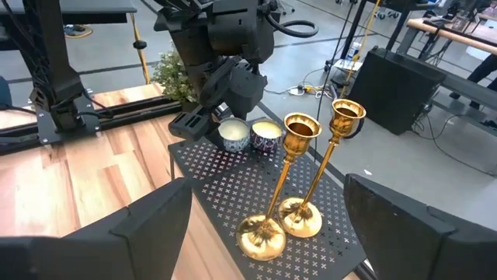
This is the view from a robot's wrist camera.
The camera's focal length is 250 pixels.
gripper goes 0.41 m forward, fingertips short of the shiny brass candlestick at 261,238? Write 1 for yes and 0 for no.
0

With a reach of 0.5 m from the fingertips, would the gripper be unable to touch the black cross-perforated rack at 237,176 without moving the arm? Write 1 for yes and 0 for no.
0

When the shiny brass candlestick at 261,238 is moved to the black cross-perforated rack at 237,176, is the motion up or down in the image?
up

